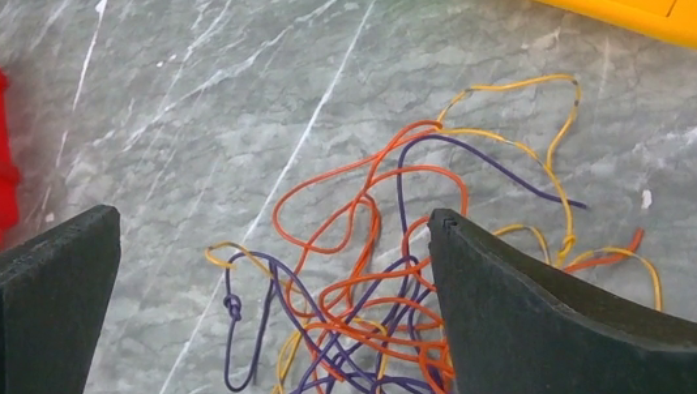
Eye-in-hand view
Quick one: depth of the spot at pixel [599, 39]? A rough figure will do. 26 centimeters.
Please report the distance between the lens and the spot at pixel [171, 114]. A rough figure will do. 34 centimeters.
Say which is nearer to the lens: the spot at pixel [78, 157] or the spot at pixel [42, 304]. The spot at pixel [42, 304].
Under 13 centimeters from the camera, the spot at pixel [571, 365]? Yep.
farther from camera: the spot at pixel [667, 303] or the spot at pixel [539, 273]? The spot at pixel [667, 303].
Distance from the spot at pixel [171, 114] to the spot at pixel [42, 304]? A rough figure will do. 25 centimeters.
